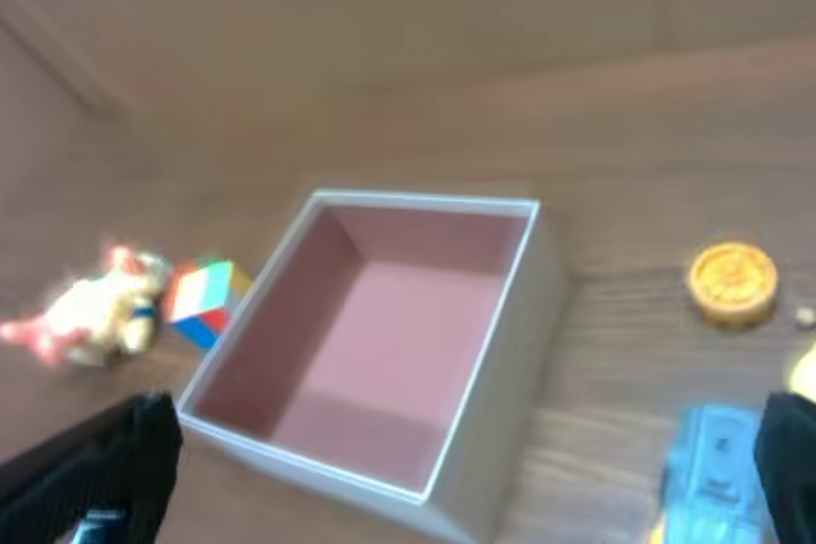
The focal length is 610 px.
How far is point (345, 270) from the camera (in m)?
0.52
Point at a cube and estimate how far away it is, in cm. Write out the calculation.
Location: (211, 287)
Edges: (182, 334), (227, 260)
Apparent size = √((227 - 182)² + (334 - 260)²) = 87 px
Physical size ≈ 7.1 cm
Depth = focal length × physical size / apparent size = 610 × 7.1 / 87 = 49.8 cm
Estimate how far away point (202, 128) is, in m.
0.82
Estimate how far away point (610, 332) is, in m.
0.41
